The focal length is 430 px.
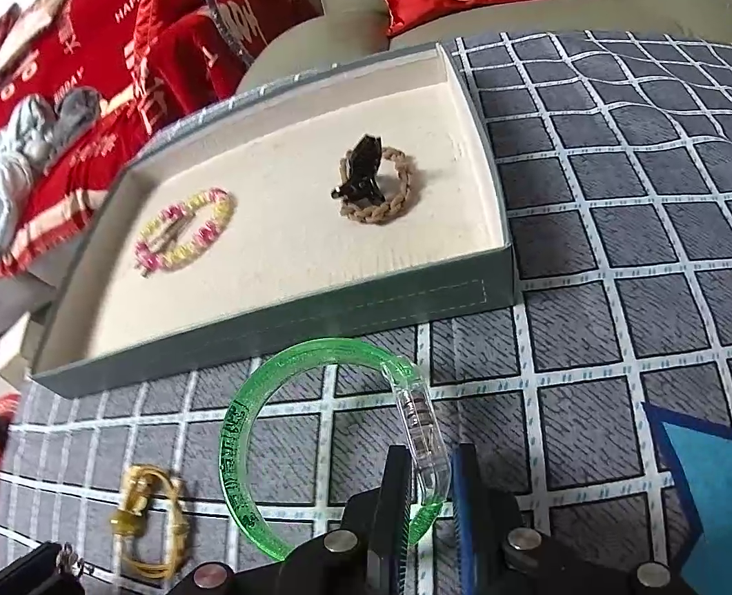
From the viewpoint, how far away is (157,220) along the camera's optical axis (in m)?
0.279

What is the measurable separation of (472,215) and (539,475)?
12.3 centimetres

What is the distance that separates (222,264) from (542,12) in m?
0.656

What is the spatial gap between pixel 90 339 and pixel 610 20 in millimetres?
767

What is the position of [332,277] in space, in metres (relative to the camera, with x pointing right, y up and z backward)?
(-0.016, 0.009, -0.201)

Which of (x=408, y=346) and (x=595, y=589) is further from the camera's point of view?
(x=408, y=346)

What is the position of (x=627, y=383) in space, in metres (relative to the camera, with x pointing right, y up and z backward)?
(0.093, -0.029, -0.129)

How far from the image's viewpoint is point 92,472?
7.66 inches

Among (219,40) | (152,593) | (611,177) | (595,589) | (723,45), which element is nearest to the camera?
(595,589)

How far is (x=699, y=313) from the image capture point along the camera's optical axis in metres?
0.132

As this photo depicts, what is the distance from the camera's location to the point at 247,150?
31.7 centimetres

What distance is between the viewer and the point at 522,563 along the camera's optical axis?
0.063 metres

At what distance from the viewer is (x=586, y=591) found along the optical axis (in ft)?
0.168

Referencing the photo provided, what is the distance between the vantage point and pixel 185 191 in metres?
0.317

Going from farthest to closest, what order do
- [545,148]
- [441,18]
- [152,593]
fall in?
1. [441,18]
2. [545,148]
3. [152,593]

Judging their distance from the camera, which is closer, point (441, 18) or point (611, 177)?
point (611, 177)

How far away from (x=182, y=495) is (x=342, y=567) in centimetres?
13.2

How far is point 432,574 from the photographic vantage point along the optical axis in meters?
0.116

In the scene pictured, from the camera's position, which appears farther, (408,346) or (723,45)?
(723,45)

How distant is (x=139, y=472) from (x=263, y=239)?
5.56 inches

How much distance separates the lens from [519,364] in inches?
5.85

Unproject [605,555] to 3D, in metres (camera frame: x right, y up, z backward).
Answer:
(0.074, -0.080, -0.100)

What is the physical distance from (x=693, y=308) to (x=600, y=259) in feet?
0.150
